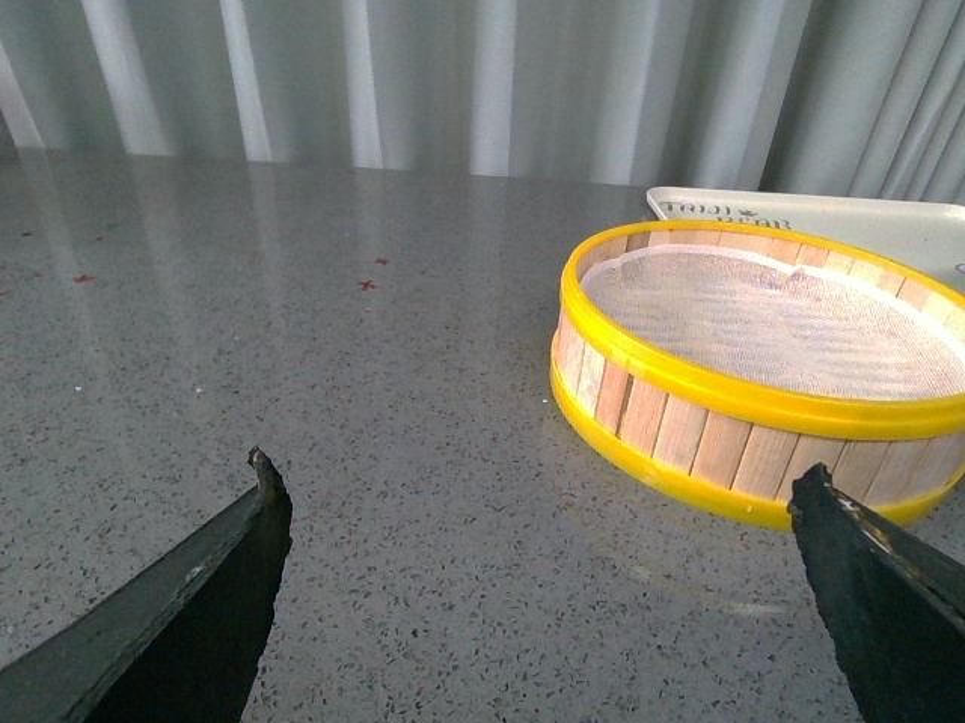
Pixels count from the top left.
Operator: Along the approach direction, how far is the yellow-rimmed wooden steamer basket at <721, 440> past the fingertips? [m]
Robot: 0.127 m
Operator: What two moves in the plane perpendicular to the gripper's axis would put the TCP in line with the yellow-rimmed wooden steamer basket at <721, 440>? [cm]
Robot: Right: 9.2 cm / down: 8.6 cm
